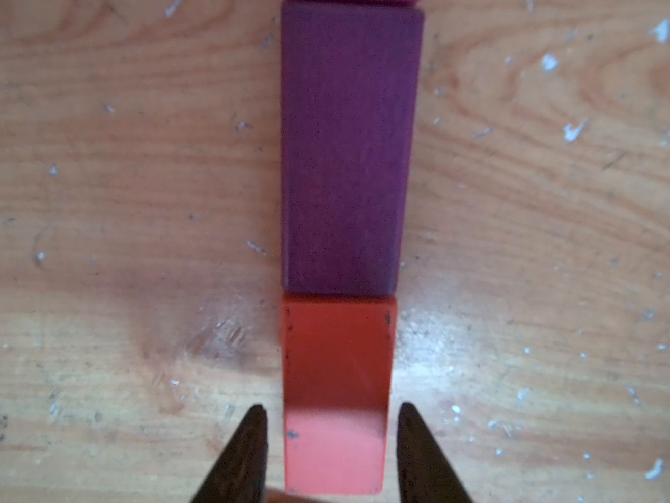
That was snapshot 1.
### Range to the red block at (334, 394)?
91 mm

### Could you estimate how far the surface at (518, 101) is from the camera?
85 mm

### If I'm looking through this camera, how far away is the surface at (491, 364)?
111 mm

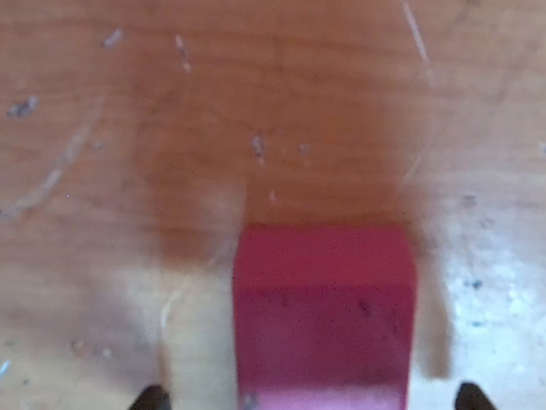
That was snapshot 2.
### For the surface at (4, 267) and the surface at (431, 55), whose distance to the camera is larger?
The surface at (4, 267)

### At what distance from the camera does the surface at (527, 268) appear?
92 mm

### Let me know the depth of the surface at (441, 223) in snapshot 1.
95 mm

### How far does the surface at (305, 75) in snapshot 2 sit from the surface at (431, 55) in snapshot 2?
20 mm

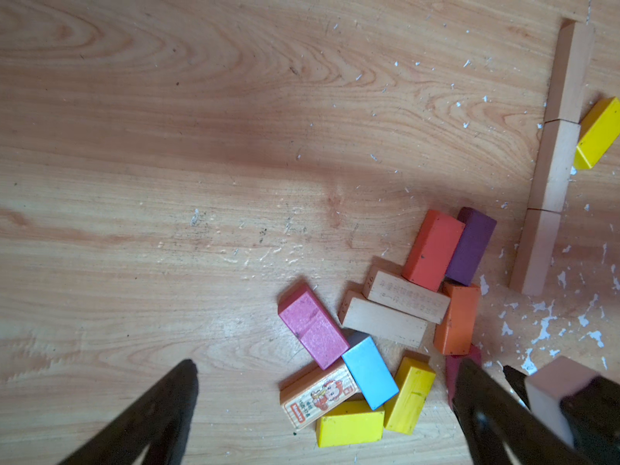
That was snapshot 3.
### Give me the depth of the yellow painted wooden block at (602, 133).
223 mm

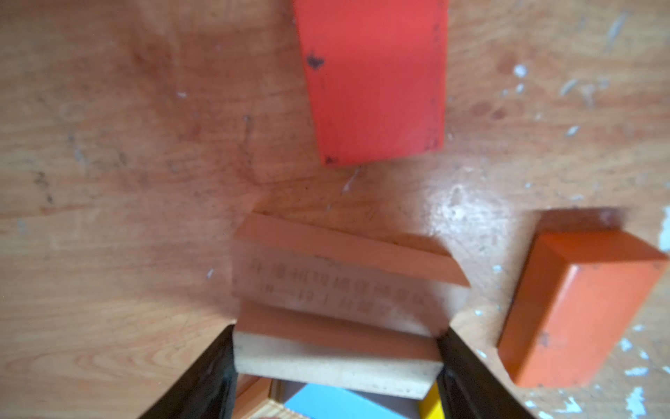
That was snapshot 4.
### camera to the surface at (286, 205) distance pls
79 mm

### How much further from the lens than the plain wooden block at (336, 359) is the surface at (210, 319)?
28 mm

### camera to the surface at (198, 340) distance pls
112 mm

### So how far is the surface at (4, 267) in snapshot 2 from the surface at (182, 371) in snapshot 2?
38 mm

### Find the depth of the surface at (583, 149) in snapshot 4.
68 mm

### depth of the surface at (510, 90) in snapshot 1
84 mm

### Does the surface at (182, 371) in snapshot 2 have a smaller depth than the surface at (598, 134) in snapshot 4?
No

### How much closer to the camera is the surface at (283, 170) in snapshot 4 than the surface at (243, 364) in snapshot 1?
35 mm

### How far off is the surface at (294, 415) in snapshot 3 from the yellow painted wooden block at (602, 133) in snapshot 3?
365 mm

